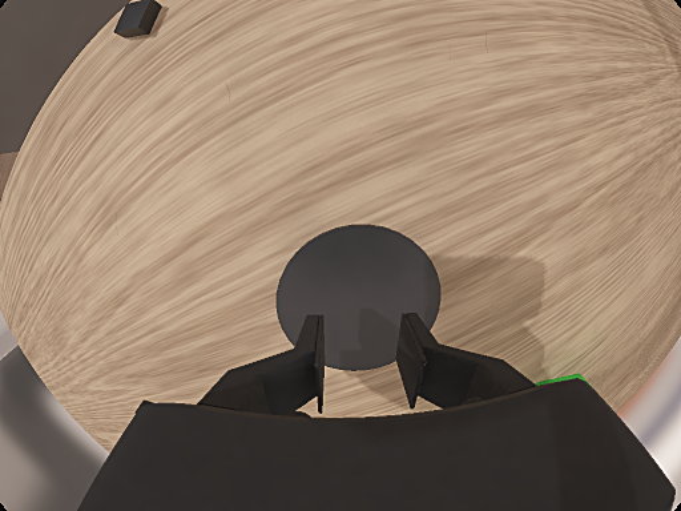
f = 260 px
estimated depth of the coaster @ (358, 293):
136 mm.
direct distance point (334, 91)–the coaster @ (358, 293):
102 mm.
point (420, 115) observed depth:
111 mm.
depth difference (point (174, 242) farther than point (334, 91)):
22 mm.
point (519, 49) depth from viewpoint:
94 mm.
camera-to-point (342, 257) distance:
129 mm.
